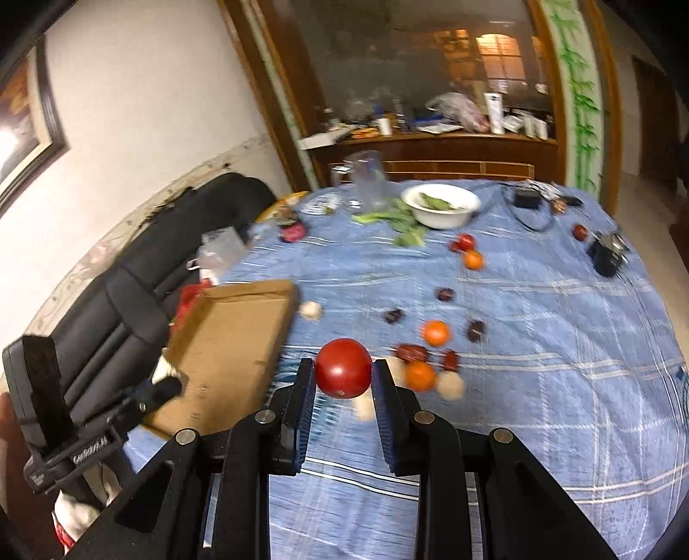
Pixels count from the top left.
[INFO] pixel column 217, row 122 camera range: 49.2 inches.
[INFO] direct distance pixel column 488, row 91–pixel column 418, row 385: 45.0 inches.
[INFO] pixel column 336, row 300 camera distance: 16.6 inches.
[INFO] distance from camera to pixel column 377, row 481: 8.2 inches.
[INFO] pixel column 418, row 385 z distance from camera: 10.3 inches.
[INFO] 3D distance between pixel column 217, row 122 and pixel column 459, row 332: 68.2 inches.
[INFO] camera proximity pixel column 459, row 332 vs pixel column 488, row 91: Pixel column 459, row 332.
